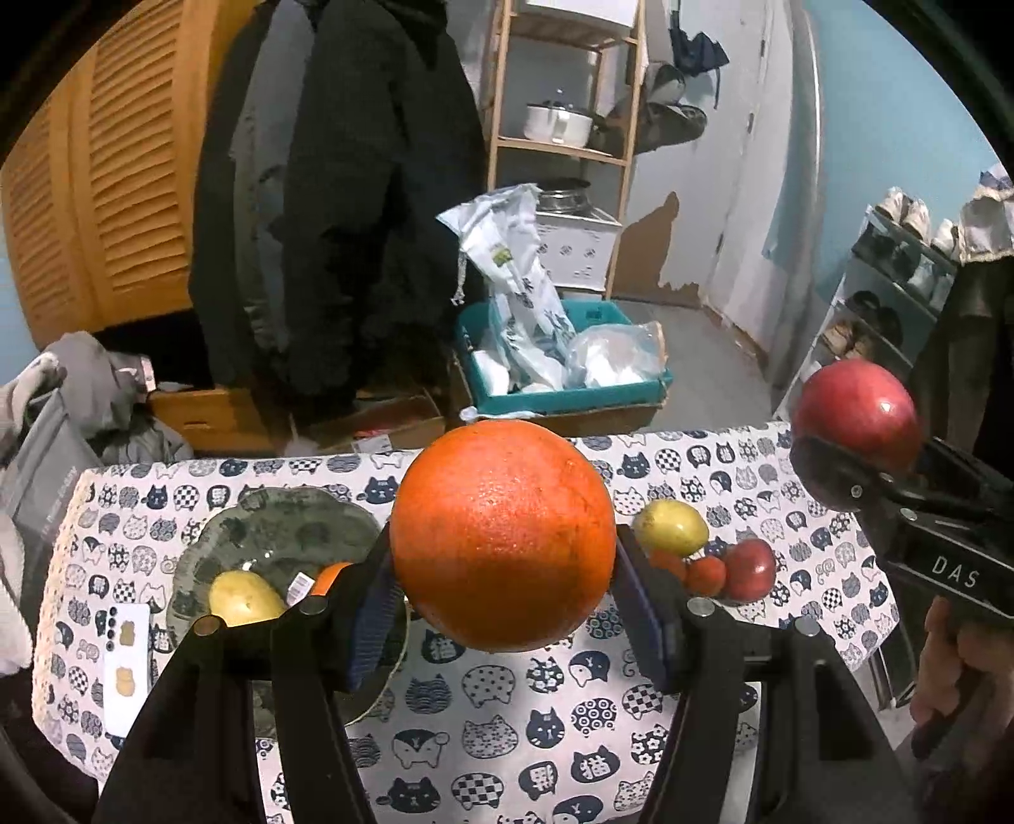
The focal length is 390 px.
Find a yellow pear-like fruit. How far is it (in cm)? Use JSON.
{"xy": [667, 525], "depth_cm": 36.4}
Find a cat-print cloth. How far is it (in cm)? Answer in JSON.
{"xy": [459, 714], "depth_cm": 24.4}
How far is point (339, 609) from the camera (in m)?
0.070
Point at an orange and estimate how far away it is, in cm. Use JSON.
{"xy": [501, 516], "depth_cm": 8.3}
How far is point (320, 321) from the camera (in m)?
0.515
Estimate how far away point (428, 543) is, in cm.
8.3
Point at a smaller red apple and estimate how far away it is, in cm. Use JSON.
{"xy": [751, 559], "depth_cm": 32.7}
